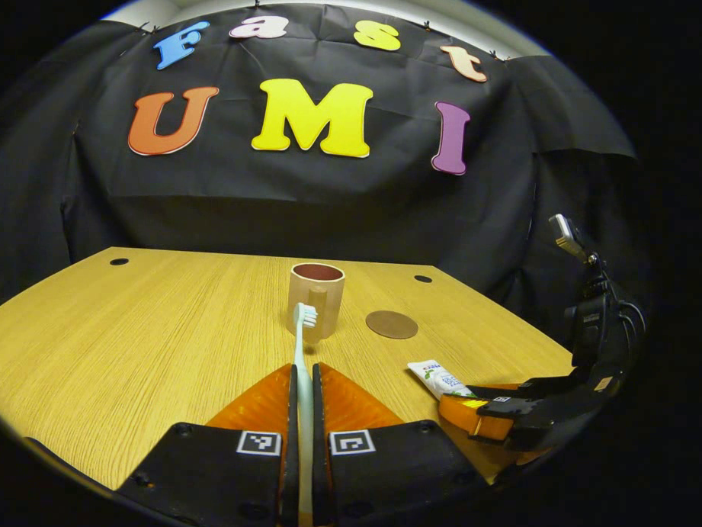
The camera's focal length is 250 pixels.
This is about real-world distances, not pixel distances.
need distance pixel <165, 268> to pixel <144, 273>
Answer:
5.3 cm
Depth-wise, how much farther is pixel <258, 235> than pixel <165, 268>?
Answer:
20.0 cm
Tell me how far into the scene pixel <144, 273> sits, measured from the camera.
Answer:
37.7 cm
Is the camera more than 18 cm away from pixel <100, 306>? Write 1 for yes and 0 for no.
Answer:
1
Is pixel <227, 339> farther from the camera than pixel <225, 236>, or is it the other way around?
Answer:
pixel <225, 236>
Where along the depth axis is pixel <155, 343>, counting from the camera?
Answer:
21.0 cm
Between pixel <225, 236> and pixel <258, 235>, how far is it?
Answer:
9.1 cm
